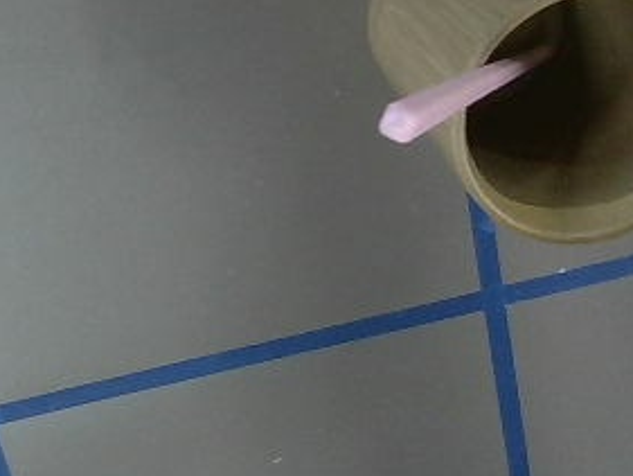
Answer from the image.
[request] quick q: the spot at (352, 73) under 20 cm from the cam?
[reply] no
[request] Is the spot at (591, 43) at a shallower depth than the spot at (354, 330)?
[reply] yes
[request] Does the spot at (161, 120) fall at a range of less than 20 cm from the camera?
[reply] no
